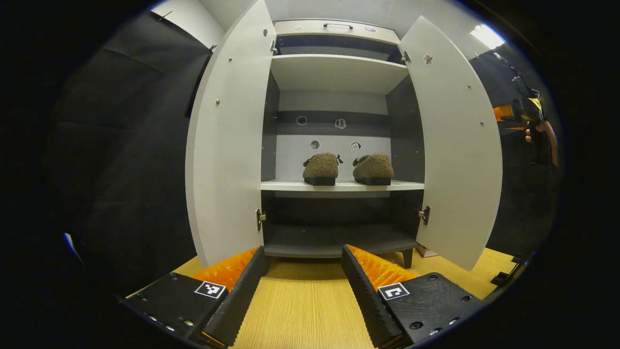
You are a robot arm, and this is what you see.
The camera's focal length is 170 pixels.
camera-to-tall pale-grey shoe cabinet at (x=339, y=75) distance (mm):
494
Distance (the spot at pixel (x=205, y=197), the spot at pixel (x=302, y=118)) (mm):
543
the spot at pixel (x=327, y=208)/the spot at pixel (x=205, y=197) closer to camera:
spot at pixel (x=205, y=197)
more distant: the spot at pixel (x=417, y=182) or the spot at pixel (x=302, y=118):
spot at pixel (x=302, y=118)
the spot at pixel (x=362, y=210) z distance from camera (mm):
671
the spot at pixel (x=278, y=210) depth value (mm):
677
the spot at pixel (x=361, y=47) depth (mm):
514
